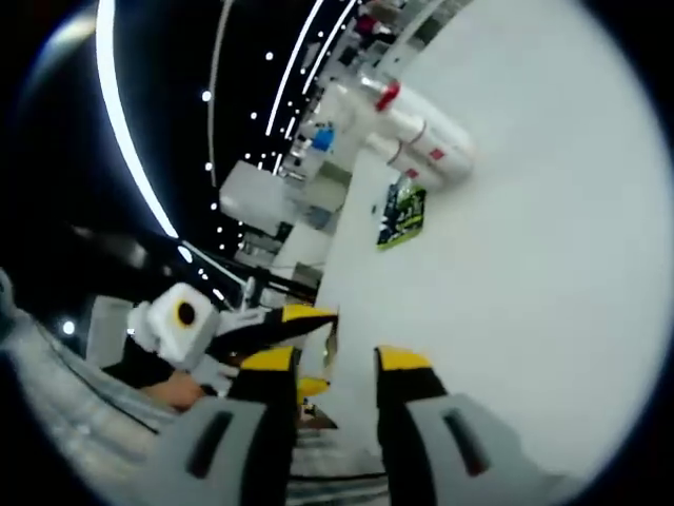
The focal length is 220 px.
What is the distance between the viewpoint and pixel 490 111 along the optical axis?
0.190 m

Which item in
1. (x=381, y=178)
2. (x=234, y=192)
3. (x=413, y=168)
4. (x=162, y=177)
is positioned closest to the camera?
(x=413, y=168)

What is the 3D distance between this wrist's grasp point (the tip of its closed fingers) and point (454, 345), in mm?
95

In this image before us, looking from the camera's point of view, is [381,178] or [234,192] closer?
[381,178]

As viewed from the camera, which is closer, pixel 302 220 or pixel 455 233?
pixel 455 233

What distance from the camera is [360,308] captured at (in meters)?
0.339

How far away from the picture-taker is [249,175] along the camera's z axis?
14.175 feet

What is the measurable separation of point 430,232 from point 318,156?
10.254 ft

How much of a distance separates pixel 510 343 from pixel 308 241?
2056mm

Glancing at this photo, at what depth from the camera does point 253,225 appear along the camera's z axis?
15.218 feet

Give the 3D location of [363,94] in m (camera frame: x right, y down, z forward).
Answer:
(0.030, -0.173, 0.200)

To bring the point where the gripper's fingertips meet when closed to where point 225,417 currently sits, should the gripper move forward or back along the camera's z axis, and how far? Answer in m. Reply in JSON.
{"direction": "back", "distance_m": 0.078}

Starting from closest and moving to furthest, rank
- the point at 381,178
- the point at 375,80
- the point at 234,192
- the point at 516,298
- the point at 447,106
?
the point at 516,298 < the point at 375,80 < the point at 447,106 < the point at 381,178 < the point at 234,192

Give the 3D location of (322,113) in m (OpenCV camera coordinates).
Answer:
(-0.017, -0.170, 0.236)

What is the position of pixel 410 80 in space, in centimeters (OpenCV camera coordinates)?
(26.0, -59.8, 57.6)

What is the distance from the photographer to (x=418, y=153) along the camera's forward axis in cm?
22.4

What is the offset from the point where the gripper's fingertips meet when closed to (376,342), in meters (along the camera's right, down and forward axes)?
(0.040, 0.062, 0.134)

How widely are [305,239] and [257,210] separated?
8.688ft

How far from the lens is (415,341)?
19.9 cm

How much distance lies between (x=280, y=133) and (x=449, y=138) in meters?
5.948

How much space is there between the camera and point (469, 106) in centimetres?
23.6

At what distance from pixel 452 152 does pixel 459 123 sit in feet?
0.394

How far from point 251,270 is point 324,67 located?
17.852 feet

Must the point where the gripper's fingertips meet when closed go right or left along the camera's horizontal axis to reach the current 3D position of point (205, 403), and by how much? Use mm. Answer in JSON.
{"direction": "left", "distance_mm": 57}

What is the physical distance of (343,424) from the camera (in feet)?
0.751

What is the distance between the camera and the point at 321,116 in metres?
0.241

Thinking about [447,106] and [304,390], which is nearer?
[304,390]
